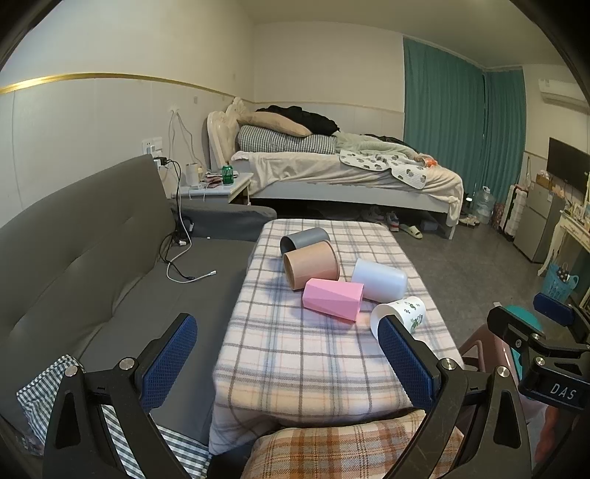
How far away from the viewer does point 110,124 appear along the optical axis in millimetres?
640

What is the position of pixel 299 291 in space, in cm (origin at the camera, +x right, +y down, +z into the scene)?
(2.5, 7.7, 44.2)

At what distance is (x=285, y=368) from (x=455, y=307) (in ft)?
4.048

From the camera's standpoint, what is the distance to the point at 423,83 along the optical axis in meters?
2.158

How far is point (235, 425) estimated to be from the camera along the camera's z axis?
25.3 cm

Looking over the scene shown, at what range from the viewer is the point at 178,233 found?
40.42 inches

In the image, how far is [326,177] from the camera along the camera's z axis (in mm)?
1633

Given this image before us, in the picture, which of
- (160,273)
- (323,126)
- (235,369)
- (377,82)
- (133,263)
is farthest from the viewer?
(377,82)

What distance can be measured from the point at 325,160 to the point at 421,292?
142.7cm

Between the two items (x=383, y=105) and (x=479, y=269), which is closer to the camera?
(x=479, y=269)

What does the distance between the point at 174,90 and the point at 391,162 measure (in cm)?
165.6

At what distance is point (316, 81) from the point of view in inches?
96.53

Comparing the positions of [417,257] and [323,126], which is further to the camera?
[323,126]

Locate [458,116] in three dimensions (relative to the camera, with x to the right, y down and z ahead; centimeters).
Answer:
(266.5, -210.3, 226.3)

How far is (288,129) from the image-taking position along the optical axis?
169.3 centimetres

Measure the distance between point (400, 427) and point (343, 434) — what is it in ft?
0.238

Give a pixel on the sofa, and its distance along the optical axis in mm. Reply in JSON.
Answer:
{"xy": [92, 265], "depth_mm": 543}

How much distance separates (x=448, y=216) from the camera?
5.232 feet
